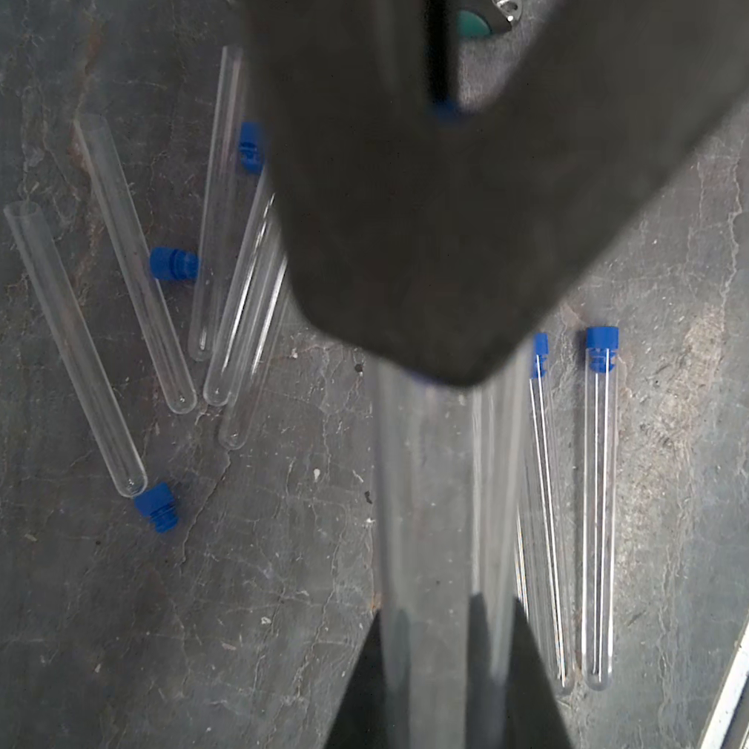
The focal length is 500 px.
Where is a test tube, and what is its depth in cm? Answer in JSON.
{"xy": [91, 128], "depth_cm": 26.3}
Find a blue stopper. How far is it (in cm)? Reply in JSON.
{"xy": [156, 503], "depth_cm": 23.8}
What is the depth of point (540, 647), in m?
0.241
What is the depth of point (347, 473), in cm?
24.8
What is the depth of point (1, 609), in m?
0.247
